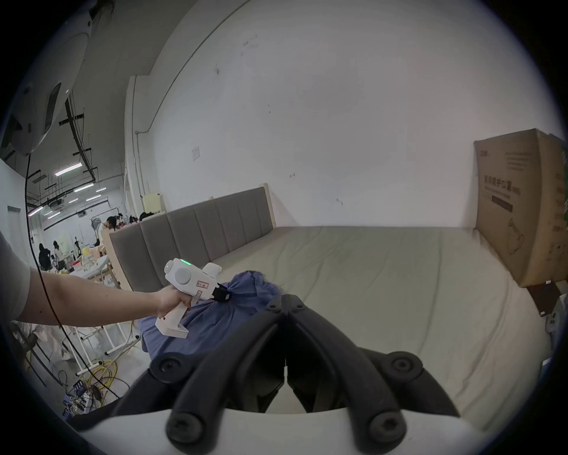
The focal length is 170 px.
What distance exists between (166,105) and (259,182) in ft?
9.674

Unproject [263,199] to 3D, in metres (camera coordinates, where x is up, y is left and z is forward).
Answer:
(0.229, 0.166, 1.329)

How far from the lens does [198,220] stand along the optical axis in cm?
89.9

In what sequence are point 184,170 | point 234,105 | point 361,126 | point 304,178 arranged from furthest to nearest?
point 184,170, point 234,105, point 304,178, point 361,126

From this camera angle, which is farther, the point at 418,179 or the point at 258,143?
the point at 258,143

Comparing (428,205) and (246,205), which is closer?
(428,205)

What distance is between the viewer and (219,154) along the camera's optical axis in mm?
1621

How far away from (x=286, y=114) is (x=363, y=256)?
3.587ft

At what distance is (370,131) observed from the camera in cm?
80.3

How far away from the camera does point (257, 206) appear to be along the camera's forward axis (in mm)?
1275

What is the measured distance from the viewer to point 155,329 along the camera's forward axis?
1.318ft

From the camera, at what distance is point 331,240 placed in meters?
0.914

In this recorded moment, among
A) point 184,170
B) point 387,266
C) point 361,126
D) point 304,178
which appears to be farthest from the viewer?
point 184,170

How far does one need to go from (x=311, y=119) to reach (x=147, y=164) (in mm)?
4816

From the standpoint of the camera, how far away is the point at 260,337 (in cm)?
6.7

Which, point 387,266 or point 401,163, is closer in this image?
point 387,266

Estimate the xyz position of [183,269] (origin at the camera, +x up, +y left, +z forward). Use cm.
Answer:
(-9.5, 22.9, 33.4)

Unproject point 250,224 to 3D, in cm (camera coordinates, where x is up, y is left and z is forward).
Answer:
(2.3, 24.4, 121.9)

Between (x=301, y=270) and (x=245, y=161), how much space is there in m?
1.183

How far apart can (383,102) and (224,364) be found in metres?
1.166

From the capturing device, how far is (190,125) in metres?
1.799

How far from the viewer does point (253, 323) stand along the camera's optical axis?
76 mm

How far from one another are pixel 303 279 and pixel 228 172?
4.694 ft
